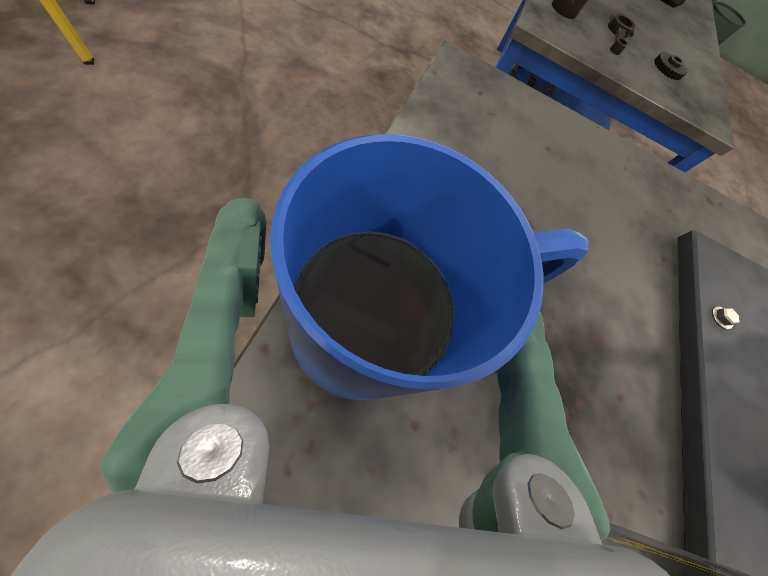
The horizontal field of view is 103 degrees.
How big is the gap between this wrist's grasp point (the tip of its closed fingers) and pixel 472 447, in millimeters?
114

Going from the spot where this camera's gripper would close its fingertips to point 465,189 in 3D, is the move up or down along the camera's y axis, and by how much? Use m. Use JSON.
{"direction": "up", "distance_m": 0.025}

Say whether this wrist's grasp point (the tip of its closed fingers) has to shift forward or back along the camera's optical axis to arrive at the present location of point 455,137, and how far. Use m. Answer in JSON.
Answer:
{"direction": "forward", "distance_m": 0.120}

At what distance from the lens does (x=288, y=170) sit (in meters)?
1.16

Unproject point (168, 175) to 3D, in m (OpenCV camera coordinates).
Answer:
(-0.736, -0.384, 1.040)

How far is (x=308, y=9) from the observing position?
153.8 centimetres

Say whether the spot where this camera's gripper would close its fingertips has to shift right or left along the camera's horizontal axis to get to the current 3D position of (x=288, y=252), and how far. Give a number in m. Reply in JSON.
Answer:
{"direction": "left", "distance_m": 0.030}

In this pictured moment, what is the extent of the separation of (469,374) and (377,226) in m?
0.09

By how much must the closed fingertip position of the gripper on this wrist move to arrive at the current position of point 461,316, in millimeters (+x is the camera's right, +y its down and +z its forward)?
(34, 23, 0)

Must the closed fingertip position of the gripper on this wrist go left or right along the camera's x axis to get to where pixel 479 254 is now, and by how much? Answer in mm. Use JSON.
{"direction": "right", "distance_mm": 38}

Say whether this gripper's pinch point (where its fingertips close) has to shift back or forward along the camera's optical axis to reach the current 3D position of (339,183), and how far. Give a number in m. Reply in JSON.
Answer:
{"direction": "back", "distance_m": 0.029}

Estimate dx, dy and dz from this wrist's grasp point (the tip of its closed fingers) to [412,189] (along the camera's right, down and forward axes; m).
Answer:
(0.011, -0.029, -0.015)

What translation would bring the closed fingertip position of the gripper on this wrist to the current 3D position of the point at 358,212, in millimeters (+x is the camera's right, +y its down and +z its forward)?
(-11, -22, -4)

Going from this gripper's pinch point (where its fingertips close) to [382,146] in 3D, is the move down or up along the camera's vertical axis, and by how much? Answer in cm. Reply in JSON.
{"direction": "up", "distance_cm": 3.6}

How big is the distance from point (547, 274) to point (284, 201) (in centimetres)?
12.4

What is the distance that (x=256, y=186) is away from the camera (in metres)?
1.10

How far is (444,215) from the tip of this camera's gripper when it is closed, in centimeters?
3.3

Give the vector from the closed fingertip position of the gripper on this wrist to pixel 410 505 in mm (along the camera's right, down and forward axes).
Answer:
(13, 118, 15)

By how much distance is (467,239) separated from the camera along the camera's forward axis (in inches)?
4.90

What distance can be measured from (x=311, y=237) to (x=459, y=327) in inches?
2.91
